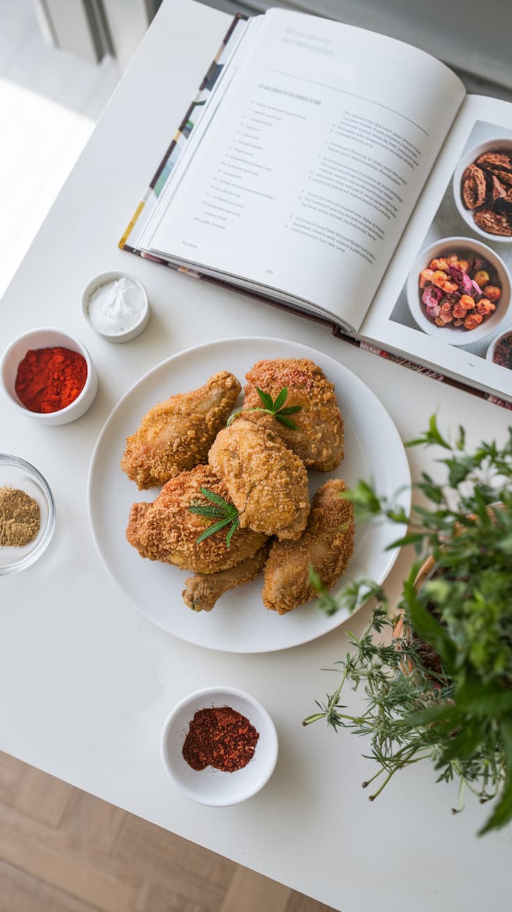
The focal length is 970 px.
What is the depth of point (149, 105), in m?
0.903
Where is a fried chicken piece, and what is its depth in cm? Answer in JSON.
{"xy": [184, 527], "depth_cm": 77.4}
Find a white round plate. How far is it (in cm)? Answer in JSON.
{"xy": [243, 600], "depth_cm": 80.4}
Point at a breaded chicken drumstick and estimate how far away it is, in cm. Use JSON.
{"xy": [312, 550], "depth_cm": 78.4}
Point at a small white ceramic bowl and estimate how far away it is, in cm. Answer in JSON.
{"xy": [209, 776], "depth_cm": 76.9}
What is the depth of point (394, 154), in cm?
83.6
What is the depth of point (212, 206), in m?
0.846
